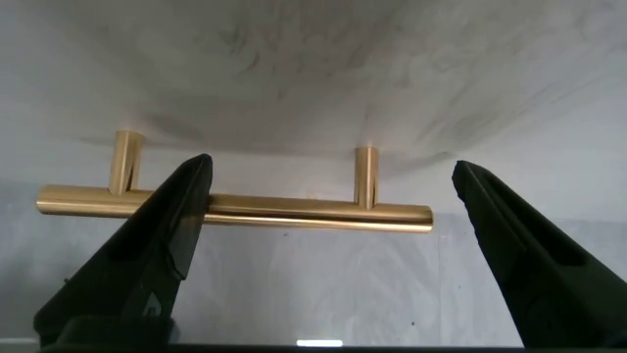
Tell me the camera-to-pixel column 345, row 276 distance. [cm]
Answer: 49.9
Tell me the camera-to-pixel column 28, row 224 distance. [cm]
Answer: 46.8
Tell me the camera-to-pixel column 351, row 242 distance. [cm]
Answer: 50.8
